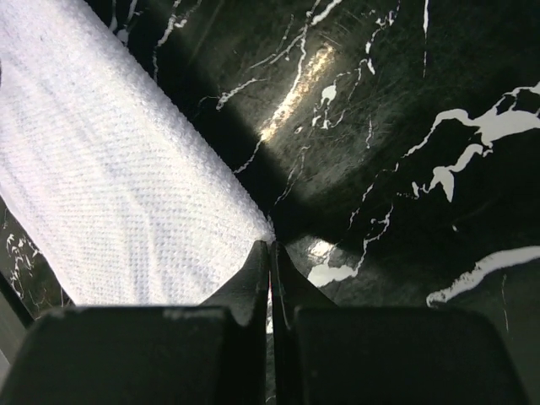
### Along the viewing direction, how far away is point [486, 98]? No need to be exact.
It's about 11 centimetres away.

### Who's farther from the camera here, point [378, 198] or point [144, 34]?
Point [144, 34] is more distant.

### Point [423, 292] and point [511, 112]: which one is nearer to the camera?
It's point [511, 112].

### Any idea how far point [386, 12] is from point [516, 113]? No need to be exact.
My estimate is 6 centimetres.

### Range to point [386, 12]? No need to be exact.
I'd estimate 12 centimetres.

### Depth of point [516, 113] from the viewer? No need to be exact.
That's 11 centimetres.

